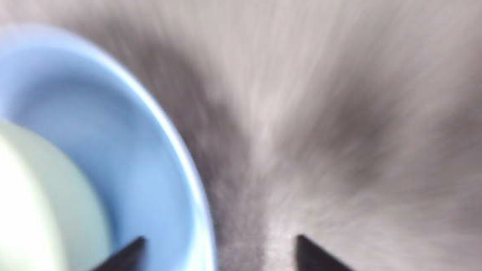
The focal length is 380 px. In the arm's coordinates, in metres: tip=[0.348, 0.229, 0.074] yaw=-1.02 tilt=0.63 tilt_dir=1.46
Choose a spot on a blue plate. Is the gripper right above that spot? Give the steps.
Blue plate: pixel (183, 200)
Where the gripper would land: (269, 228)
Error right in the image ≈ -0.035 m
Error up in the image ≈ 0.011 m
Image right, in the arm's axes = (cos(yaw), sin(yaw)) = (cos(-1.02), sin(-1.02)) = (0.523, -0.852)
Image up, in the arm's axes = (-sin(yaw), cos(yaw)) = (0.852, 0.523)
Move = error right × image right + error up × image up = -0.035 × (0.523, -0.852) + 0.011 × (0.852, 0.523) = (-0.009, 0.036) m
Target = tip + move = (0.348, 0.229) + (-0.009, 0.036) = (0.339, 0.265) m
Distance to move = √((-0.009)² + 0.036²) = 0.037 m
Lined up (within 0.02 m)? 0.037 ≥ 0.02, so no
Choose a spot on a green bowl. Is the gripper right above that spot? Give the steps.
Green bowl: pixel (19, 235)
Where the gripper would land: (269, 228)
Error right in the image ≈ -0.107 m
Error up in the image ≈ -0.008 m
Image right, in the arm's axes = (cos(yaw), sin(yaw)) = (cos(-1.02), sin(-1.02)) = (0.523, -0.852)
Image up, in the arm's axes = (-sin(yaw), cos(yaw)) = (0.852, 0.523)
Move = error right × image right + error up × image up = -0.107 × (0.523, -0.852) + (-0.008) × (0.852, 0.523) = (-0.063, 0.087) m
Target = tip + move = (0.348, 0.229) + (-0.063, 0.087) = (0.285, 0.316) m
Distance to move = √((-0.063)² + 0.087²) = 0.107 m
Lined up (within 0.02 m)? 0.107 ≥ 0.02, so no
